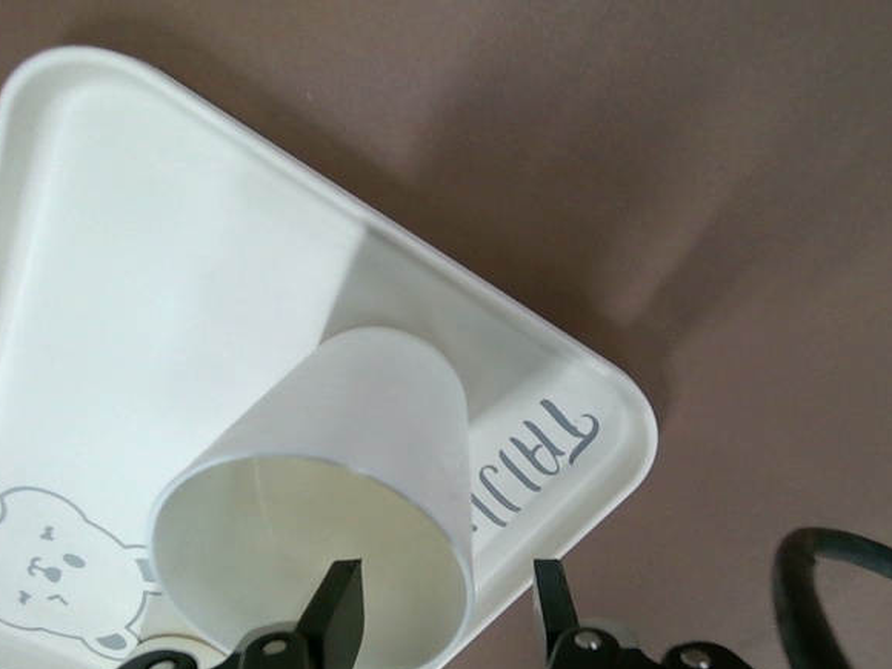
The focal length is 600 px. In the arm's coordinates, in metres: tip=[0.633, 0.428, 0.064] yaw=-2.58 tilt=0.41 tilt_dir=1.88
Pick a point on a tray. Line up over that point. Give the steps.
Tray: at (143, 306)
Going straight down, the gripper lands at: (445, 588)
Gap right in the picture: about -0.109 m
Gap up in the picture: about 0.056 m
Picture right, in the arm's axes = (cos(yaw), sin(yaw)) = (cos(-2.58), sin(-2.58)) = (-0.846, -0.533)
Picture up, in the arm's axes = (-sin(yaw), cos(yaw)) = (0.533, -0.846)
Move = gap right * picture right + gap up * picture up = -0.109 * (-0.846, -0.533) + 0.056 * (0.533, -0.846) = (0.122, 0.011) m
New position = tip + move = (0.633, 0.428) + (0.122, 0.011) = (0.755, 0.439) m
Length of the move = sqrt(0.122^2 + 0.011^2) = 0.122 m
Lined up already (within 0.02 m)? 0.122 >= 0.02, so no
